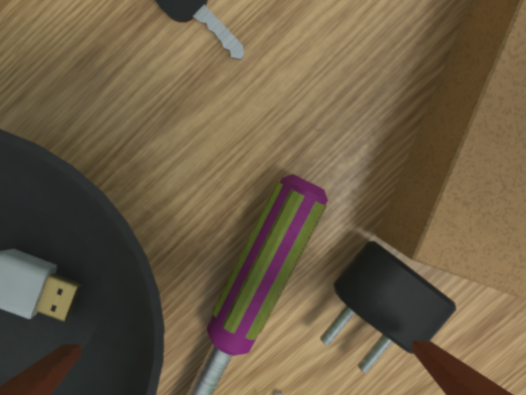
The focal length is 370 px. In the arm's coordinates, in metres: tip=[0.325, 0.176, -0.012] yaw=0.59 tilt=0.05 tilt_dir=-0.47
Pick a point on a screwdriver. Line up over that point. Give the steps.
Screwdriver: at (255, 285)
Going straight down, the gripper lands at: (245, 326)
Error right in the picture ≈ 0.004 m
Error up in the picture ≈ 0.015 m
Picture right, in the arm's axes = (cos(yaw), sin(yaw)) = (cos(0.59), sin(0.59)) = (0.831, 0.556)
Picture up, in the arm's axes = (-sin(yaw), cos(yaw)) = (-0.556, 0.831)
Move = error right × picture right + error up × picture up = 0.004 × (0.831, 0.556) + 0.015 × (-0.556, 0.831) = (-0.005, 0.015) m
Goal = tip + move = (0.325, 0.176) + (-0.005, 0.015) = (0.320, 0.191) m
Distance to move = √((-0.005)² + 0.015²) = 0.016 m
Lined up before the move (within 0.02 m)? 0.016 < 0.02, so yes
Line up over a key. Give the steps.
Key: at (192, 3)
Going straight down, the gripper lands at: (245, 326)
Error right in the picture ≈ -0.018 m
Error up in the picture ≈ 0.117 m
Picture right, in the arm's axes = (cos(yaw), sin(yaw)) = (cos(0.59), sin(0.59)) = (0.831, 0.556)
Picture up, in the arm's axes = (-sin(yaw), cos(yaw)) = (-0.556, 0.831)
Move = error right × picture right + error up × picture up = -0.018 × (0.831, 0.556) + 0.117 × (-0.556, 0.831) = (-0.080, 0.087) m
Goal = tip + move = (0.325, 0.176) + (-0.080, 0.087) = (0.245, 0.263) m
Distance to move = √((-0.080)² + 0.087²) = 0.118 m
Lined up before the move (within 0.02 m)? 0.118 ≥ 0.02, so no
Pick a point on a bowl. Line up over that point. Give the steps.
Bowl: at (56, 229)
Going straight down, the gripper lands at: (245, 326)
Error right in the picture ≈ -0.072 m
Error up in the picture ≈ 0.033 m
Picture right, in the arm's axes = (cos(yaw), sin(yaw)) = (cos(0.59), sin(0.59)) = (0.831, 0.556)
Picture up, in the arm's axes = (-sin(yaw), cos(yaw)) = (-0.556, 0.831)
Move = error right × picture right + error up × picture up = -0.072 × (0.831, 0.556) + 0.033 × (-0.556, 0.831) = (-0.078, -0.013) m
Goal = tip + move = (0.325, 0.176) + (-0.078, -0.013) = (0.247, 0.163) m
Distance to move = √((-0.078)² + (-0.013)²) = 0.079 m
Lined up before the move (within 0.02 m)? 0.079 ≥ 0.02, so no
